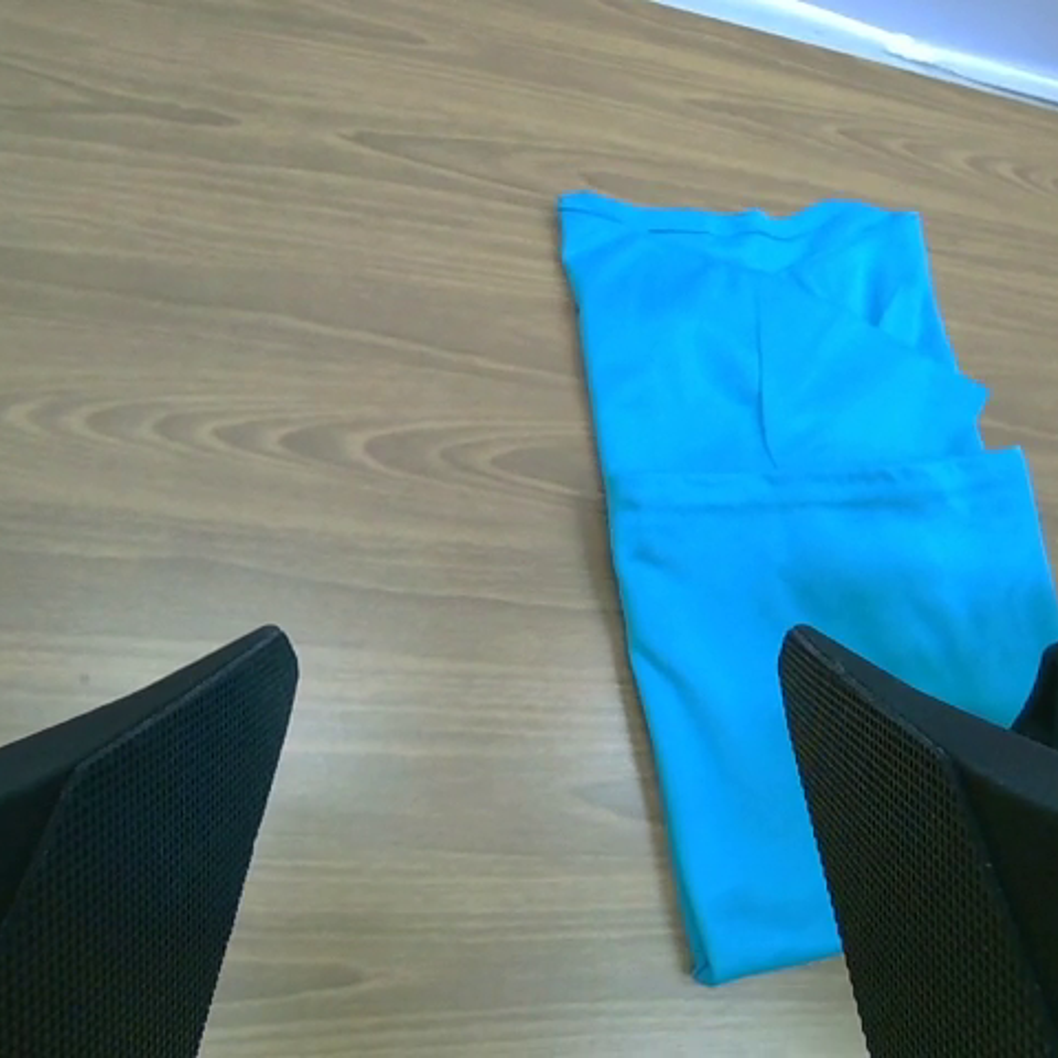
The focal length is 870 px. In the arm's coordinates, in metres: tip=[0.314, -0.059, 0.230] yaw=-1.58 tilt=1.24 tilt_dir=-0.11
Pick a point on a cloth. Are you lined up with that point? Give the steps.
Cloth: at (799, 474)
Spot straight below the gripper: (411, 767)
Offset right in the image: about 0.182 m
Offset up in the image: about 0.144 m
Image right, in the arm's axes = (cos(yaw), sin(yaw)) = (cos(-1.58), sin(-1.58)) = (-0.009, -1.000)
Image up, in the arm's axes = (-sin(yaw), cos(yaw)) = (1.000, -0.009)
Move = offset right * image right + offset up * image up = 0.182 * (-0.009, -1.000) + 0.144 * (1.000, -0.009) = (0.142, -0.183) m
New position = tip + move = (0.314, -0.059) + (0.142, -0.183) = (0.456, -0.242) m
Distance to move = sqrt(0.142^2 + (-0.183)^2) = 0.232 m
Lined up (within 0.02 m)? 0.232 >= 0.02, so no
